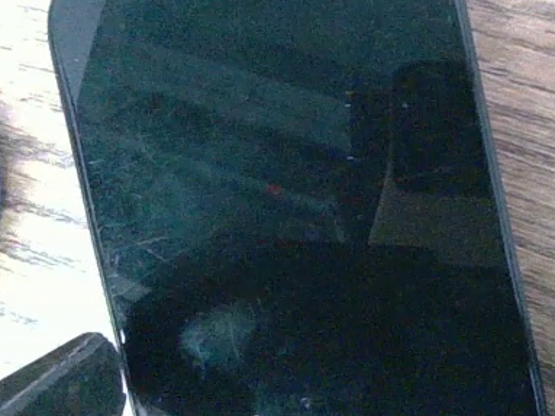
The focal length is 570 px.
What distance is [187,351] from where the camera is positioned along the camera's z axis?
106 millimetres

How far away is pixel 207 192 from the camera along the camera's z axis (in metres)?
0.10

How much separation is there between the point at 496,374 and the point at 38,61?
3.97 inches

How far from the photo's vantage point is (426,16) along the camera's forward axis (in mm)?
85

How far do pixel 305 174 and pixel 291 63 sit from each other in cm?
1.9

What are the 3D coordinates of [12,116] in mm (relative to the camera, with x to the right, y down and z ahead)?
(-51, -18, 116)

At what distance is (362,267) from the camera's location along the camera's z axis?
0.09 metres

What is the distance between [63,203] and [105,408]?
0.04 m

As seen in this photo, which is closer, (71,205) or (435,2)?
(435,2)

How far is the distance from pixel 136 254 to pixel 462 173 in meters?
0.06

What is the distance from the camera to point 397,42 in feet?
0.28

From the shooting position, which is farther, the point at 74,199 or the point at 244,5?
the point at 74,199

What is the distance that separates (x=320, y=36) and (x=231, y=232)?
3.6 centimetres

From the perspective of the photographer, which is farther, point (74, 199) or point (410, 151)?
point (74, 199)

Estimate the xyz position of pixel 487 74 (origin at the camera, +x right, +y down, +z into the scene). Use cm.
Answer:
(3.5, -2.2, 9.1)

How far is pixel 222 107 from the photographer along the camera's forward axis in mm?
97

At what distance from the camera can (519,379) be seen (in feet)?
0.29

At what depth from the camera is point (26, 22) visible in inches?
4.39

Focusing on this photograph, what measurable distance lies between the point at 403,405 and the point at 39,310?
0.244 feet

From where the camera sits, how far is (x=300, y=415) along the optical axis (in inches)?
3.97

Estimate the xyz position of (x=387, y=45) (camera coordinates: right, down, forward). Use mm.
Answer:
(18, -26, 88)
